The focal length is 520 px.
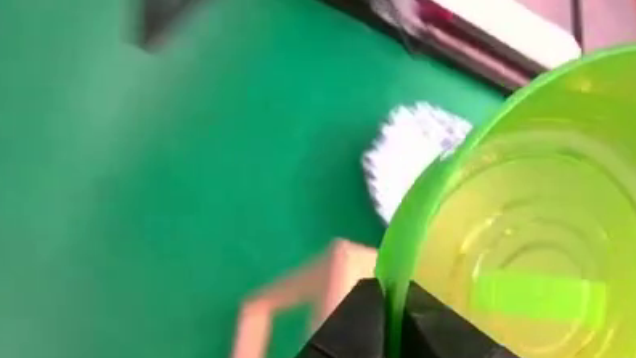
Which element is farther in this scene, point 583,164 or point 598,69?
point 583,164

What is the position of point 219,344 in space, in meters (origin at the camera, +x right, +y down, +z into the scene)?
(-0.077, 0.129, 0.402)

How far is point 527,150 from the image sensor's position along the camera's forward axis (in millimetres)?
149

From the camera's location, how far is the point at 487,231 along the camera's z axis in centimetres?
15.2

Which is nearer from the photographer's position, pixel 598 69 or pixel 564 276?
pixel 598 69

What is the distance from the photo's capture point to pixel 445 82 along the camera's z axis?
0.64 meters

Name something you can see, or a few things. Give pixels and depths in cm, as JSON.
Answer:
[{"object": "bowl", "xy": [607, 238], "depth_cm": 15.6}]

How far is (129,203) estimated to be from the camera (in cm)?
41.1

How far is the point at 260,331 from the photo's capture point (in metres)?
0.41

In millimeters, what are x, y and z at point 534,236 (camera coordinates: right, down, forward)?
(66, 18, 155)

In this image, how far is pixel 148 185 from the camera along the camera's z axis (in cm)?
42.4

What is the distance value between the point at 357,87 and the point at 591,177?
426 mm

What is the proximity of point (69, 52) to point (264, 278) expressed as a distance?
23.9cm

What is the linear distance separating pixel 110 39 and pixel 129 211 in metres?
0.15

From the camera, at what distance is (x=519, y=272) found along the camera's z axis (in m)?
0.15

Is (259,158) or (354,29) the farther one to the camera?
(354,29)

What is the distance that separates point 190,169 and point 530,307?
0.34 metres

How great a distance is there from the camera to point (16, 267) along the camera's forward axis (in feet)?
1.18
